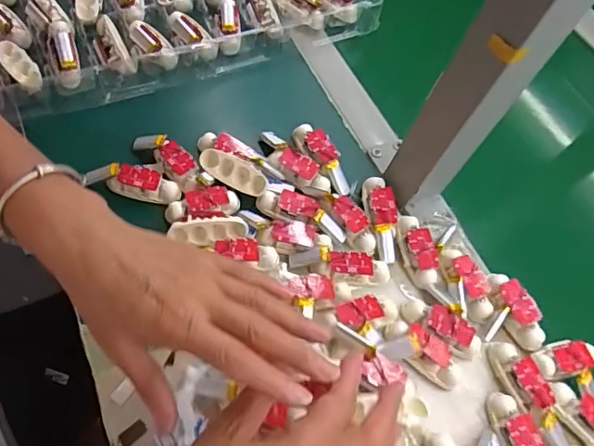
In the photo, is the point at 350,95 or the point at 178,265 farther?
the point at 350,95

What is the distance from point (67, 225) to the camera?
0.306m

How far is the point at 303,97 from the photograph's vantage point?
0.541m

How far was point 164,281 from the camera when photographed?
0.996 feet

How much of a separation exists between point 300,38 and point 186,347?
15.73 inches

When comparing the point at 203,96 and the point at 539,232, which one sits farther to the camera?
the point at 539,232

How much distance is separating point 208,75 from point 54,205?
10.36 inches

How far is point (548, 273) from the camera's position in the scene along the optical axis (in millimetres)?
840

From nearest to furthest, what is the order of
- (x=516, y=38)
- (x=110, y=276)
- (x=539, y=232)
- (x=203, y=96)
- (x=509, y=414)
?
(x=110, y=276) → (x=516, y=38) → (x=509, y=414) → (x=203, y=96) → (x=539, y=232)

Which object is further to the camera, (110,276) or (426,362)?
(426,362)

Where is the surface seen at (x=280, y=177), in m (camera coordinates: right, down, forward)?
(-0.017, -0.042, 0.480)

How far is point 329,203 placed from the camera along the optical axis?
0.466 meters

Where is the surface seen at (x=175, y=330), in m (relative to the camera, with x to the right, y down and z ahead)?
(-0.070, 0.061, 0.292)

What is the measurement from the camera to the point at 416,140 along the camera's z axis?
0.453 m

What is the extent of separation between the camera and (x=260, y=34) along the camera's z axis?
1.814 ft

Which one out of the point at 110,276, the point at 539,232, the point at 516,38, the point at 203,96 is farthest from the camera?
the point at 539,232

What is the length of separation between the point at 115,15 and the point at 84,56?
61mm

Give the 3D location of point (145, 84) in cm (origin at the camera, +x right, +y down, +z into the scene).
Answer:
(-15.0, -13.7, 50.1)

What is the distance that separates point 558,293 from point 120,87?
695 millimetres

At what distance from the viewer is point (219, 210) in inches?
17.52

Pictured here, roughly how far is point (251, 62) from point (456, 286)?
0.970 feet

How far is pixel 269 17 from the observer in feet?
1.852

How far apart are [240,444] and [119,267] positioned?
123 millimetres
